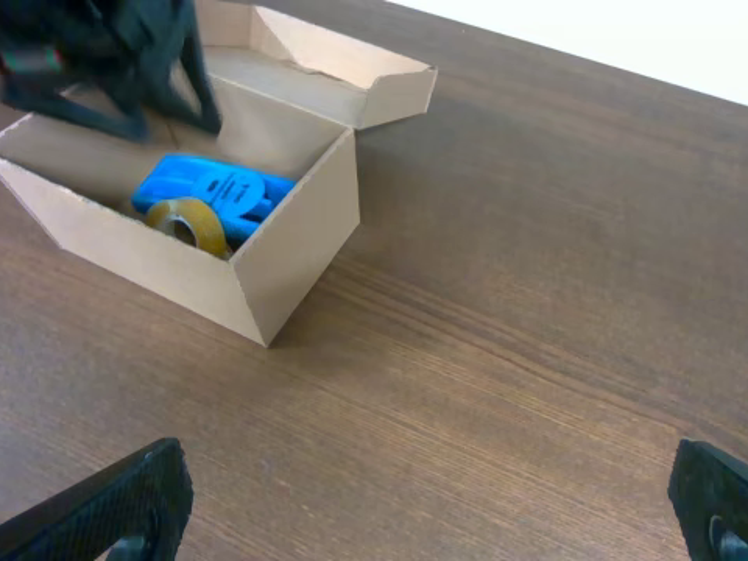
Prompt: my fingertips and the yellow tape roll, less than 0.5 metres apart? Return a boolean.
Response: true

